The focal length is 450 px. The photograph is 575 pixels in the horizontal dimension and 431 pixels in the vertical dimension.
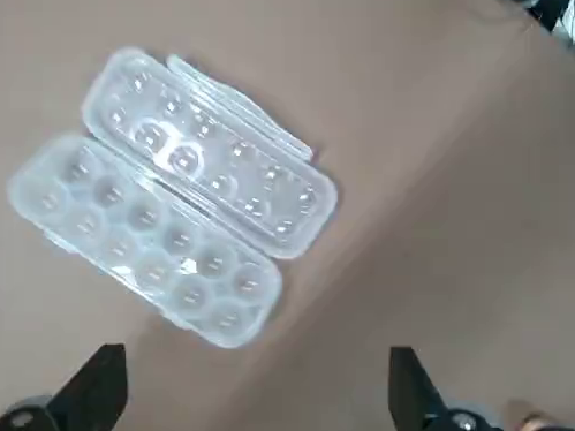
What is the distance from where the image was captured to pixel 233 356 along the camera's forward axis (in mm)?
547

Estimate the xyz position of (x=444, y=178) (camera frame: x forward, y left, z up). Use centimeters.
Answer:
(52.7, -18.5, 4.4)

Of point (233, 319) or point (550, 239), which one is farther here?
point (550, 239)

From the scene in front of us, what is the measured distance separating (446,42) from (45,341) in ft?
1.965

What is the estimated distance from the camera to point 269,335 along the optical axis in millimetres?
545

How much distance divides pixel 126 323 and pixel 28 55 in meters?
0.339

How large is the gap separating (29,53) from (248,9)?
26.3 cm

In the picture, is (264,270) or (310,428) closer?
(264,270)

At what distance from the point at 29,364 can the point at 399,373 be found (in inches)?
22.29

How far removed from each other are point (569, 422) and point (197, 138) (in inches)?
22.43

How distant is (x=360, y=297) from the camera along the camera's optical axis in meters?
0.542

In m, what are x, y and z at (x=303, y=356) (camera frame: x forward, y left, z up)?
(0.548, -0.020, -0.172)

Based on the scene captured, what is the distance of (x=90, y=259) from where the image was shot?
48.6 cm

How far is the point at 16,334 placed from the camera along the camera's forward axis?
0.545m

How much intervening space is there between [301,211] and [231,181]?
0.294ft

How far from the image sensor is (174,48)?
515 millimetres

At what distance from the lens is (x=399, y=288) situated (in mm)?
540

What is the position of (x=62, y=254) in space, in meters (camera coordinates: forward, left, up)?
(0.538, 0.272, -0.047)

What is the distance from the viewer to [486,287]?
0.539m

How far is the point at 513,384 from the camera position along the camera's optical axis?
54.9cm
